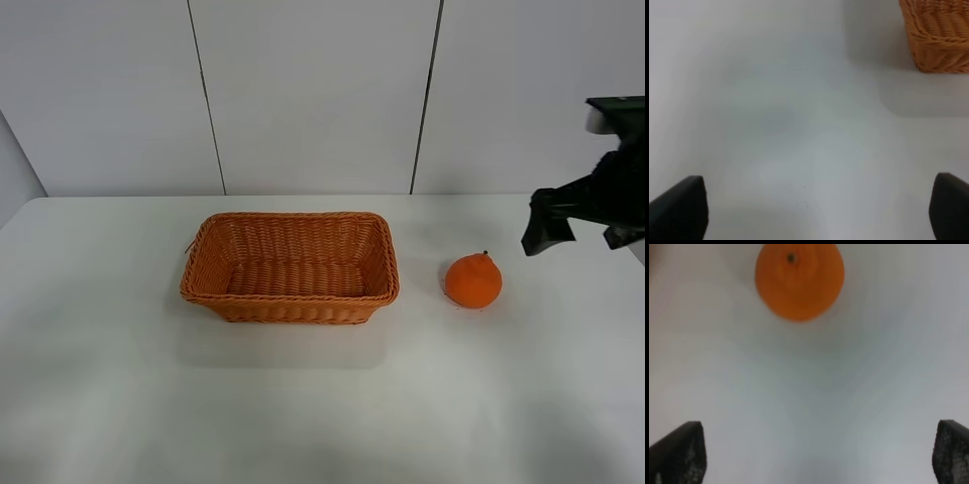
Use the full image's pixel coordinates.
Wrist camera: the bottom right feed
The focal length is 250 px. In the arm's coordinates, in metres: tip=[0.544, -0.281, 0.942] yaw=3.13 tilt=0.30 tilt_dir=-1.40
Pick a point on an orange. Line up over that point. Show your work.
Orange: pixel (798, 280)
Where the gripper would land: (818, 377)
Error right in the image ≈ -0.023 m
Error up in the image ≈ 0.114 m
Image right, in the arm's axes = (cos(yaw), sin(yaw)) = (cos(3.13), sin(3.13)) = (-1.000, 0.012)
Image up, in the arm's axes = (-sin(yaw), cos(yaw)) = (-0.012, -1.000)
Move = error right * image right + error up * image up = -0.023 * (-1.000, 0.012) + 0.114 * (-0.012, -1.000) = (0.022, -0.114) m
Goal = tip + move = (0.544, -0.281) + (0.022, -0.114) = (0.566, -0.395) m
Length of the move = sqrt(0.022^2 + (-0.114)^2) = 0.116 m
Lined up before the move (within 0.02 m)? 0.116 >= 0.02, so no
